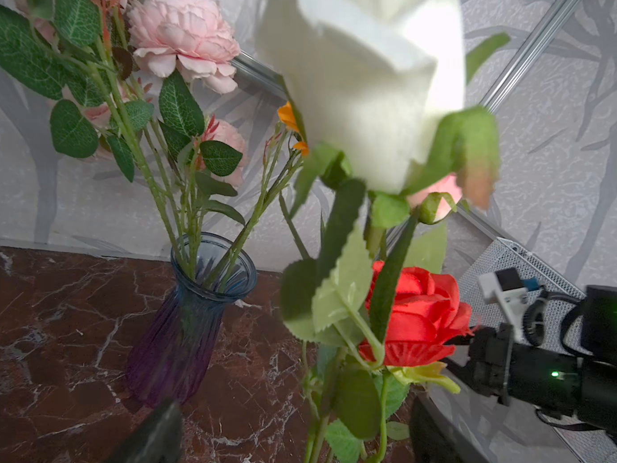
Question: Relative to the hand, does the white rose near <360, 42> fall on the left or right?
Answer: Right

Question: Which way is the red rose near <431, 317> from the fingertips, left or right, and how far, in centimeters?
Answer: 7.5 centimeters to the right

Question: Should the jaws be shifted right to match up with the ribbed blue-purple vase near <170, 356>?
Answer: No

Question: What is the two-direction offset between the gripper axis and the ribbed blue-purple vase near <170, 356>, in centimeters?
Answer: 14.7 centimeters to the left, 18.8 centimeters down

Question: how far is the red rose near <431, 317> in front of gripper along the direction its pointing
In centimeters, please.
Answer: 6.6 centimeters

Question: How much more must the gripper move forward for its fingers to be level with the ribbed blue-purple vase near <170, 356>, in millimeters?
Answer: 206 millimeters

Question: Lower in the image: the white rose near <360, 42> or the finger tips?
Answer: The finger tips

